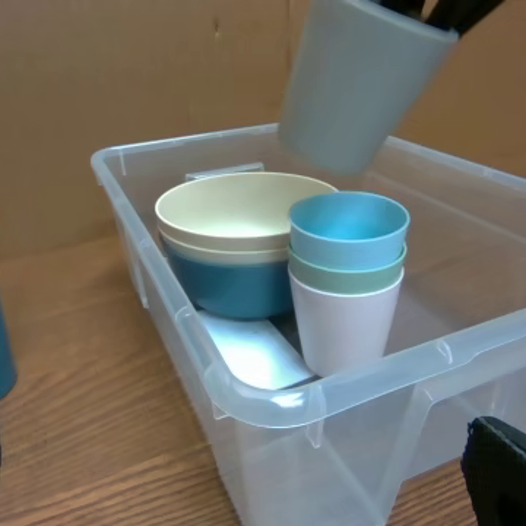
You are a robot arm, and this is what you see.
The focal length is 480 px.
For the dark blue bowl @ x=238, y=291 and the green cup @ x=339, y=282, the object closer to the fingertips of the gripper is the green cup.
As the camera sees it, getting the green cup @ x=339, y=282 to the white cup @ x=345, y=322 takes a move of 7 mm to the right, 26 mm down and 14 mm forward.
